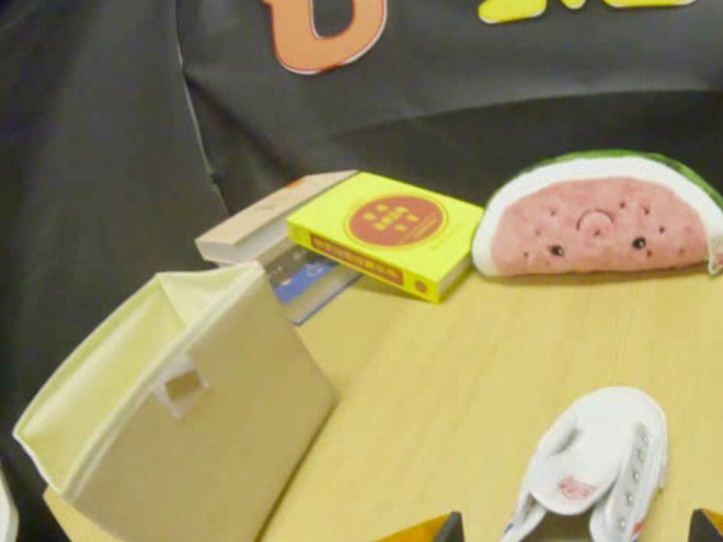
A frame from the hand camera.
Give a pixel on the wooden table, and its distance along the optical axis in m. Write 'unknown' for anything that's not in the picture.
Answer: (703, 350), 0.307 metres
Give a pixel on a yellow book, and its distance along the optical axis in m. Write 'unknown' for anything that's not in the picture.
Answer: (390, 232), 0.603 metres
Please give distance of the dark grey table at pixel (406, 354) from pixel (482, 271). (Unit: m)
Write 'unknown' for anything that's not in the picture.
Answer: unknown
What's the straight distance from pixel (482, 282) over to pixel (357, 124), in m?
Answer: 0.475
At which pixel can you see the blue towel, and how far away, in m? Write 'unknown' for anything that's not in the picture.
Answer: unknown
